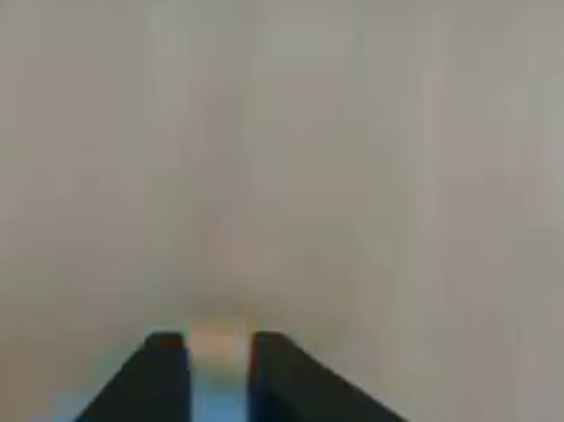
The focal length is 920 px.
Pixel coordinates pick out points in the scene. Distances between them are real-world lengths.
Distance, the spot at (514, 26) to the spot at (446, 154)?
2.9 cm
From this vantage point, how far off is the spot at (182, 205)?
20.4 cm
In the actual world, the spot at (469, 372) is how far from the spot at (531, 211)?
3.7 cm
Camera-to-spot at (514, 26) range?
19.5 cm
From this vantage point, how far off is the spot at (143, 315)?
20.8 cm
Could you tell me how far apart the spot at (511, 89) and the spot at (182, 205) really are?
7.2 cm
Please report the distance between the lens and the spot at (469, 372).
20.5 cm
